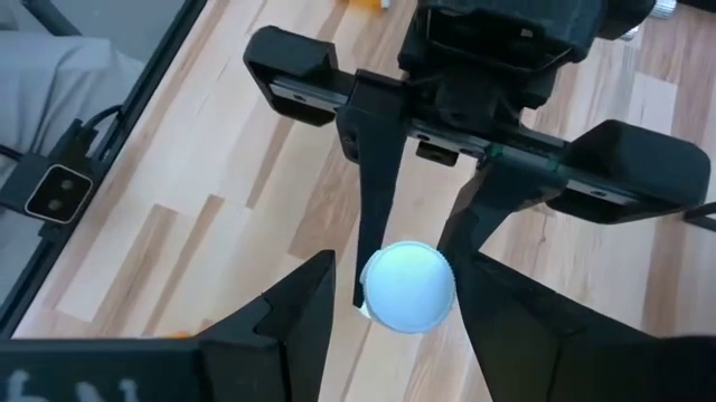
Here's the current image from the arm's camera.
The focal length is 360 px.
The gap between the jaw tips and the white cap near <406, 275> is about 0.005 metres.
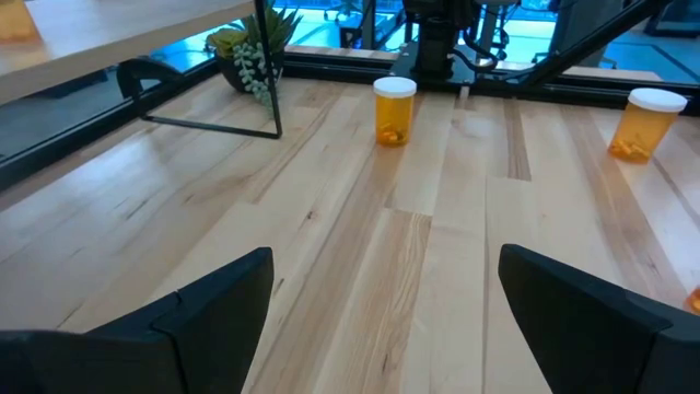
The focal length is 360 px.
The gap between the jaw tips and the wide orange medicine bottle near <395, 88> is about 0.298 metres.
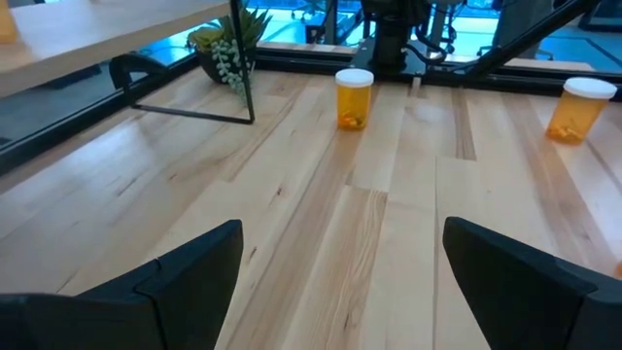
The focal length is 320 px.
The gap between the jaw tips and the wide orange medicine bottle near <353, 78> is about 0.300 metres.
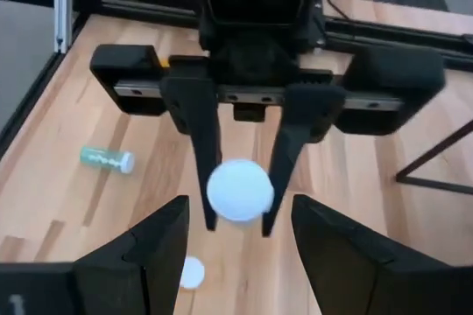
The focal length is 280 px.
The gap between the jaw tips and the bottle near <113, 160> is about 0.274 metres.
